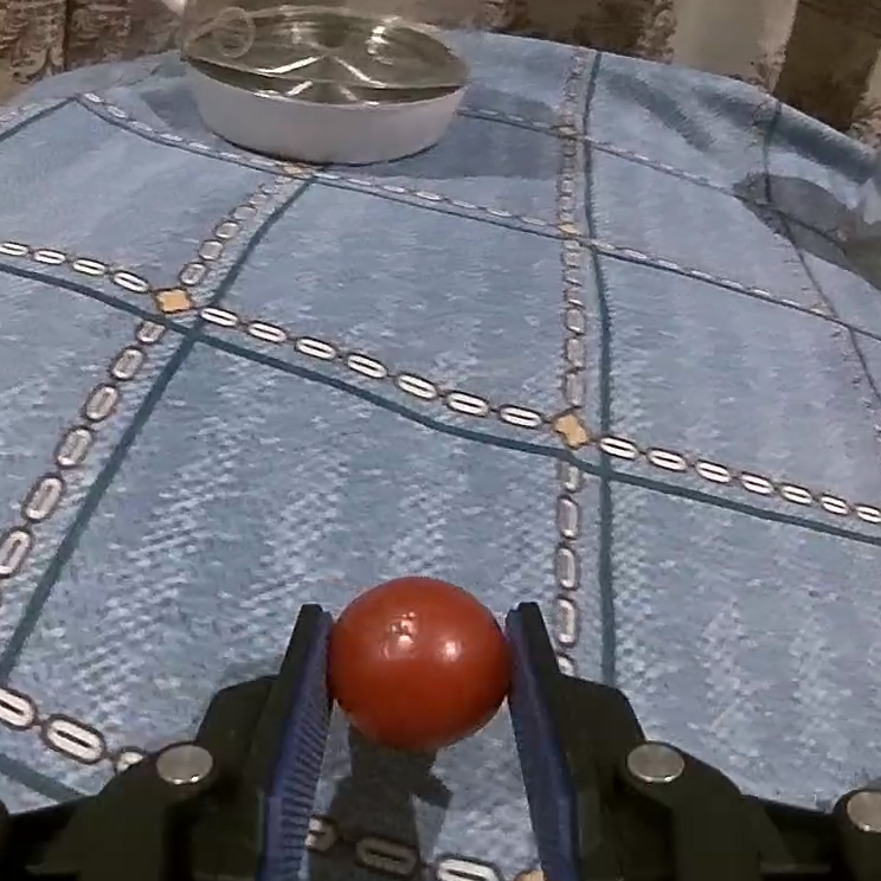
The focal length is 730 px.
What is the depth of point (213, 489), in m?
0.17
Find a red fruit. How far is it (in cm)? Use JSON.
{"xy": [416, 663], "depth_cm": 10.7}
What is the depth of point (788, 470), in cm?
21.9
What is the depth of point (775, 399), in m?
0.24
